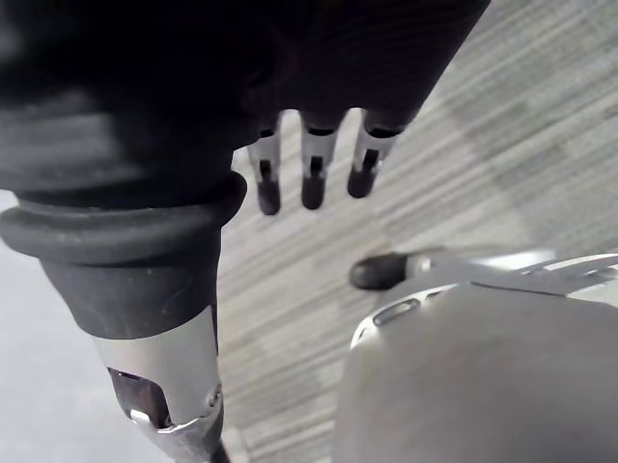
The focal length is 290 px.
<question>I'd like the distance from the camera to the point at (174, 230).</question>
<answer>About 5.5cm</answer>
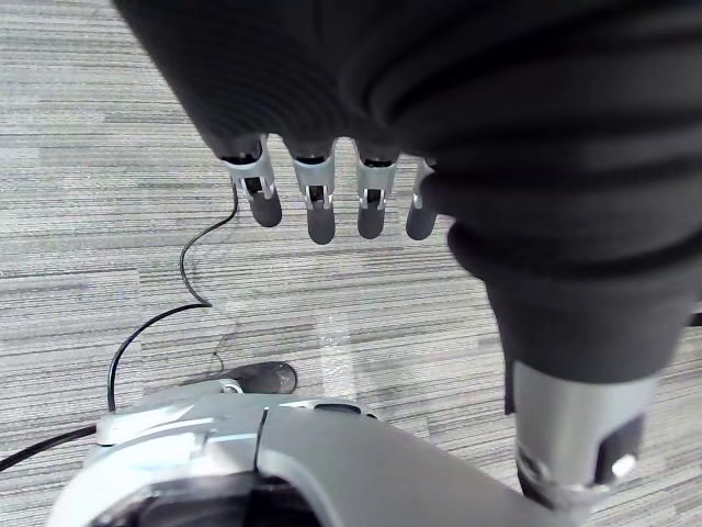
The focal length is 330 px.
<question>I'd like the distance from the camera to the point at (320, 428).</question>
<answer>About 11.9cm</answer>
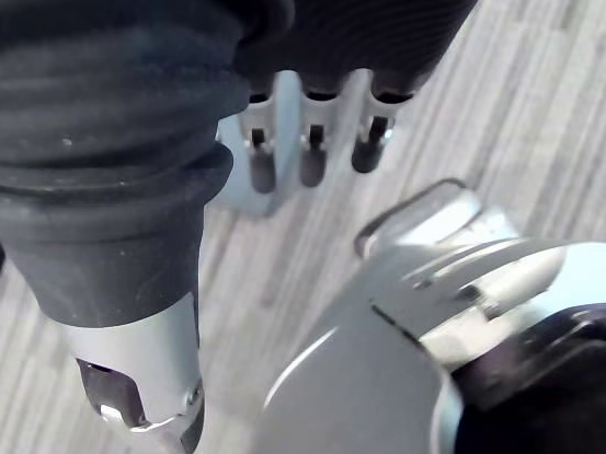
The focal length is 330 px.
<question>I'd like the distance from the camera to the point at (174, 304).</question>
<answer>About 6.8cm</answer>
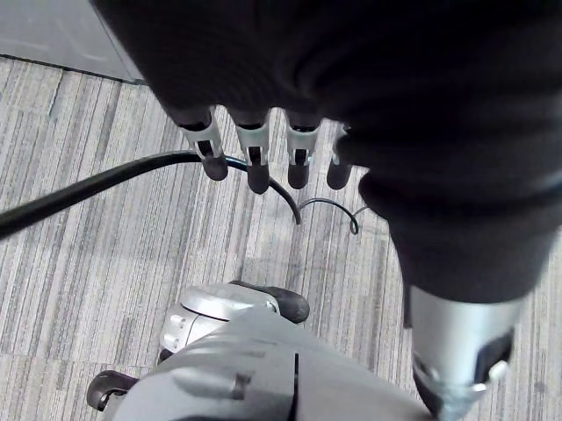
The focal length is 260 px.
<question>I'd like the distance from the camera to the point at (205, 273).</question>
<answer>About 58.2cm</answer>
